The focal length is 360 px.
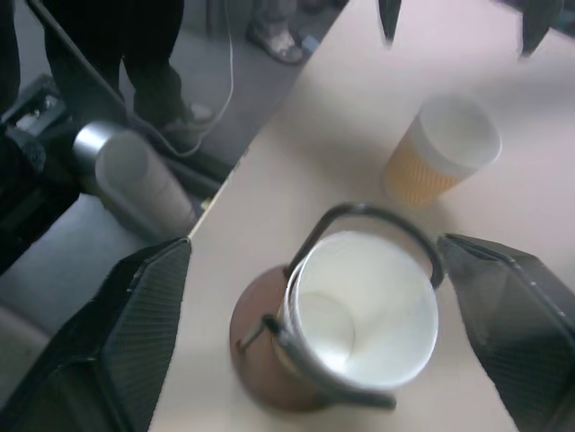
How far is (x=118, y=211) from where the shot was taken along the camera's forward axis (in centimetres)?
43.3

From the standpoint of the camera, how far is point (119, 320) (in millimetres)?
61

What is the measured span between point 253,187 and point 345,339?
149mm

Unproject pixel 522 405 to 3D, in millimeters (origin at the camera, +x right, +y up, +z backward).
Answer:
(46, -37, -68)

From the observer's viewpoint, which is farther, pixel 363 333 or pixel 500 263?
pixel 363 333

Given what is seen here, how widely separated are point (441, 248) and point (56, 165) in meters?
0.428

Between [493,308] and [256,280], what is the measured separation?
8.36 inches

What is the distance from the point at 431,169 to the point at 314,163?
10.5cm

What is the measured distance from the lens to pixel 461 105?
29.4cm

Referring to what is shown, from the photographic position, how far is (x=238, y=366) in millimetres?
247

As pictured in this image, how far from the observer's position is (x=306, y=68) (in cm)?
39.7

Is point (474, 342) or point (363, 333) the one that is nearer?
point (474, 342)

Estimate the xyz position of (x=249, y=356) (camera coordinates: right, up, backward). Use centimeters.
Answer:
(-2.5, -10.0, -25.1)

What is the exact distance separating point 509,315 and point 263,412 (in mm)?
212

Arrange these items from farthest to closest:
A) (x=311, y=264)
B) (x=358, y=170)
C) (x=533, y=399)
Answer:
1. (x=358, y=170)
2. (x=311, y=264)
3. (x=533, y=399)

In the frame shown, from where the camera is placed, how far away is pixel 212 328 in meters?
0.254

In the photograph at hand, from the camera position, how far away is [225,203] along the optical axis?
301mm

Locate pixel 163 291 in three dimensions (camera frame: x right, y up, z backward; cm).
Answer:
(-2.7, -1.7, -8.0)

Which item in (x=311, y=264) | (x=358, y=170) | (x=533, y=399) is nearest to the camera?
(x=533, y=399)

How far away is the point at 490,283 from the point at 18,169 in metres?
0.431

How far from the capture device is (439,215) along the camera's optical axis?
34.3cm

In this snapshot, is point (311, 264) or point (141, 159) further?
point (141, 159)

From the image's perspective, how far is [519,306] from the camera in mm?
68
